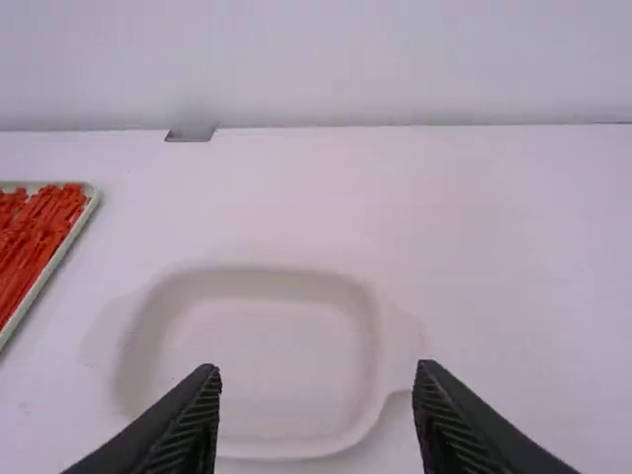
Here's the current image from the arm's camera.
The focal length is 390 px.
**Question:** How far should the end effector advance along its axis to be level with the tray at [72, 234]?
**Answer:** 28.4 cm.

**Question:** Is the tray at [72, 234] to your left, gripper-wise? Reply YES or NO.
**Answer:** YES.

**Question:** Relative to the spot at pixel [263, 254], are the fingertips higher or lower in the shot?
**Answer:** Lower.

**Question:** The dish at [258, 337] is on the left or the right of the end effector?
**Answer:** Left.

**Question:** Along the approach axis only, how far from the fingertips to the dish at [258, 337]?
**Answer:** 17.5 cm.

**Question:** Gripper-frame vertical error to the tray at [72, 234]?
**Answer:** Down by 9.2 cm.

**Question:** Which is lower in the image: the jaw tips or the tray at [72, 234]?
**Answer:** The jaw tips.

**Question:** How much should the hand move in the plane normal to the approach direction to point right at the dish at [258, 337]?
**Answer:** Left by 4.9 cm, down by 13.2 cm.

